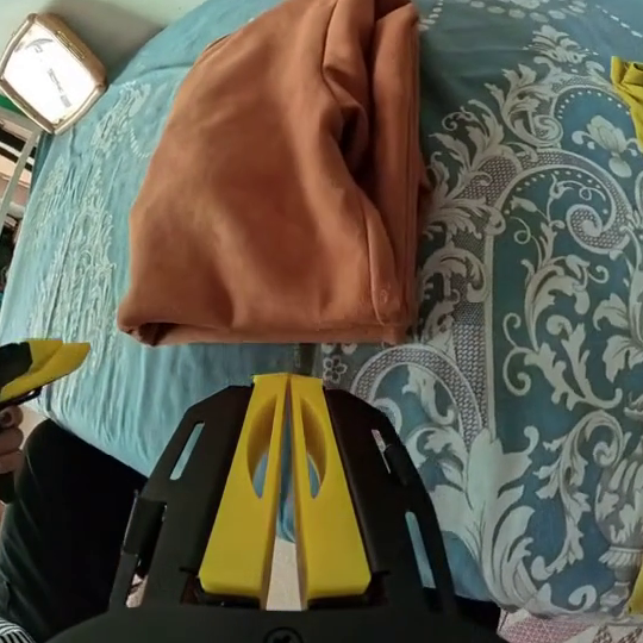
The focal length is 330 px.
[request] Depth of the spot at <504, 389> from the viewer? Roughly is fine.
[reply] 0.19 m
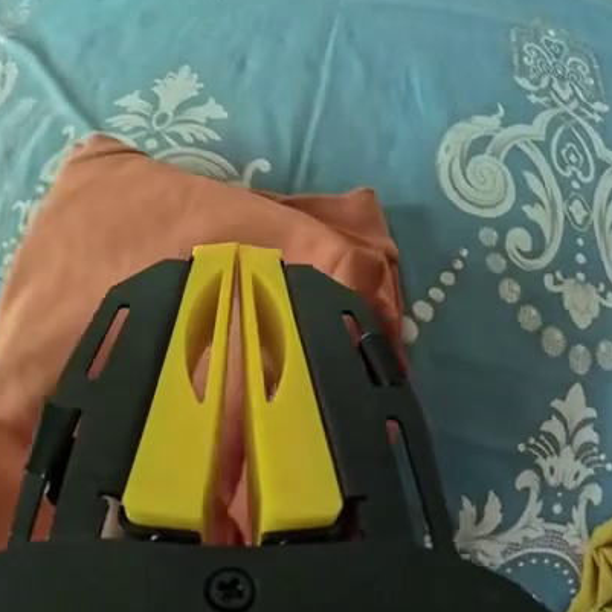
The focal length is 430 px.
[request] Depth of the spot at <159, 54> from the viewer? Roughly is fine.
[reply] 0.42 m
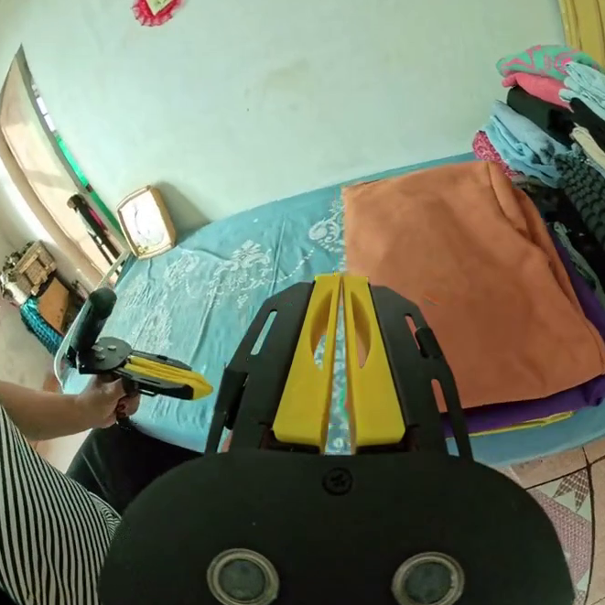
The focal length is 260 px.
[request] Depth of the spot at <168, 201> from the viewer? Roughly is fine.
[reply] 1.27 m
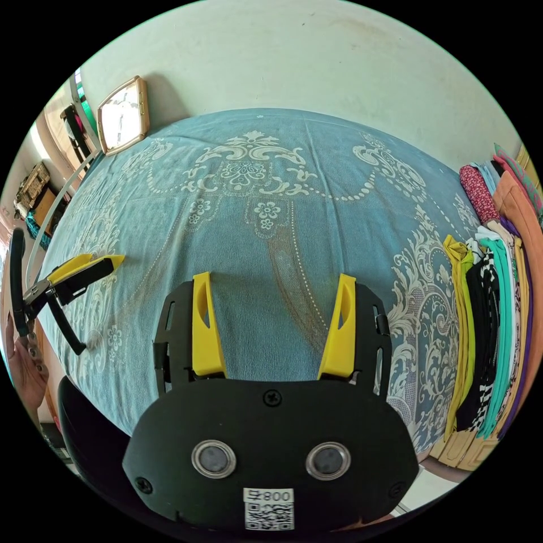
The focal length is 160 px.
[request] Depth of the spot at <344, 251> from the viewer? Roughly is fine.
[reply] 0.21 m
